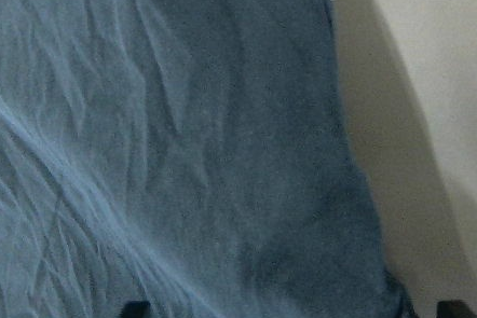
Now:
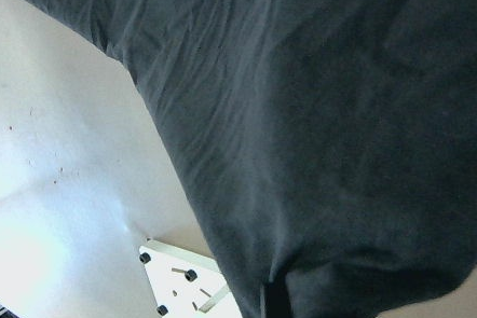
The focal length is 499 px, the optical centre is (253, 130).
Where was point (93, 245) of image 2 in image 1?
out of view
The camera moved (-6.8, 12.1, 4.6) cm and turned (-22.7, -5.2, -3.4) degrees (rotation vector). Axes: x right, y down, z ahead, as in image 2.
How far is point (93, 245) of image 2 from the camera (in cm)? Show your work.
Match in image 1: out of view, so can't triangulate
Depth by eye ≈ 53.3 cm
